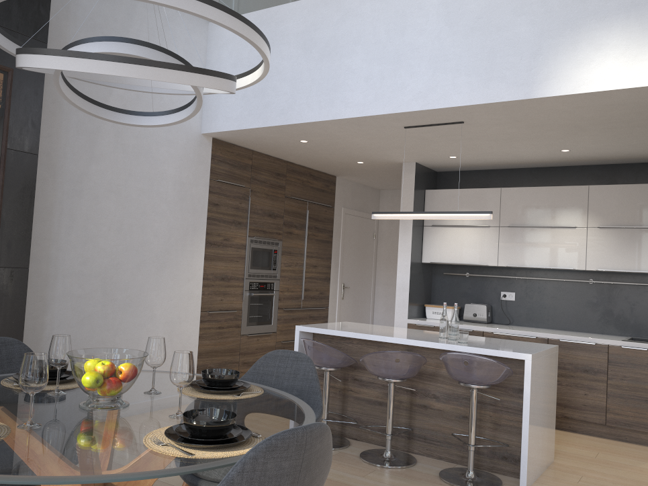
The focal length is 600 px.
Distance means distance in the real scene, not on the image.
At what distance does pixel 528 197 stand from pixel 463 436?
2.71 meters

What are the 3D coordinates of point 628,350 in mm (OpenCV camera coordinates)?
(2588, 914, 5088)

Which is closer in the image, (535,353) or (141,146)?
(535,353)

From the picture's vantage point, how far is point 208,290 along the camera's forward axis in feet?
18.5

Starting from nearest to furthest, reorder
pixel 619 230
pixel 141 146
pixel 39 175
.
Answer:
pixel 39 175
pixel 141 146
pixel 619 230

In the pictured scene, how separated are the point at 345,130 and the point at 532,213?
2148 millimetres

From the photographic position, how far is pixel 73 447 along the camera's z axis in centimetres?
163

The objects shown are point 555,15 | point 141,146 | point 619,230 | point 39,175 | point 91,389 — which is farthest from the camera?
point 619,230

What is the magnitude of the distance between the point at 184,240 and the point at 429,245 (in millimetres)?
2620

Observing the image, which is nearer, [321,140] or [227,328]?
[321,140]

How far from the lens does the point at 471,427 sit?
3885 millimetres

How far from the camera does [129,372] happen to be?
2063 millimetres

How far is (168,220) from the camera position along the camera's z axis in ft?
17.1

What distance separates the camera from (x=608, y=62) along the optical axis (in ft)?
12.0

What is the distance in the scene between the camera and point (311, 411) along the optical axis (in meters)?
2.22

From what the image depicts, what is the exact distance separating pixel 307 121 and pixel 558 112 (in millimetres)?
1906

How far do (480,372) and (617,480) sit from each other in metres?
1.33

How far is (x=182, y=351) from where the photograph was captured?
2.06 m

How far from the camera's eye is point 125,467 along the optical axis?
4.93 feet

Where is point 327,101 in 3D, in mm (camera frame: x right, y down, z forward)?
(27, -1129, 4766)

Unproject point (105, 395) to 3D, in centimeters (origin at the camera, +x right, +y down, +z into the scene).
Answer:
(-76, 53, 206)

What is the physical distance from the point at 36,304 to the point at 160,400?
94.8 inches

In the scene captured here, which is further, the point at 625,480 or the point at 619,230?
the point at 619,230
